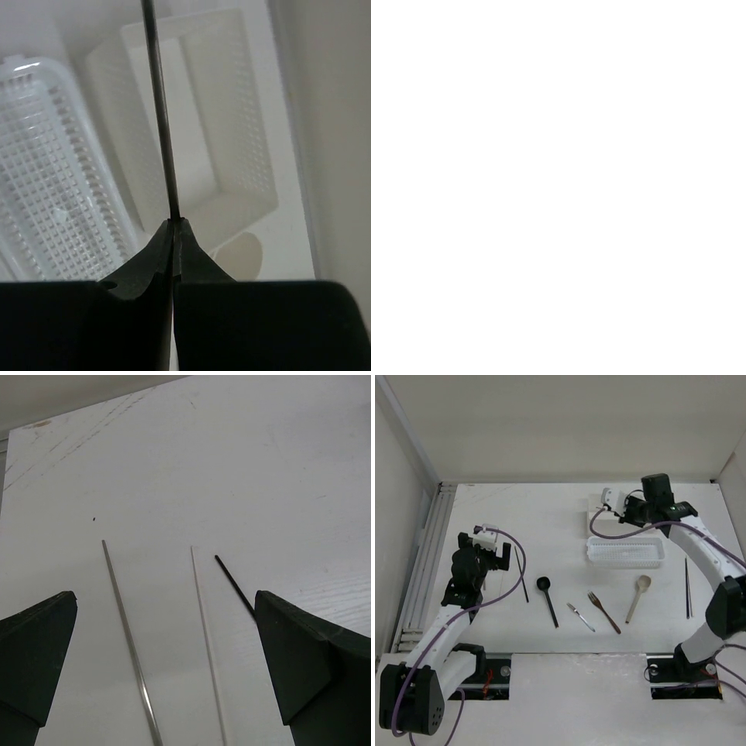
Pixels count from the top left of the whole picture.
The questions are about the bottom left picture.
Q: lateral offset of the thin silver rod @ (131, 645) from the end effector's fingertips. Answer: 3.7 centimetres left
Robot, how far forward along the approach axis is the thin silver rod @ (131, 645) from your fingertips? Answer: Roughly 4.5 centimetres
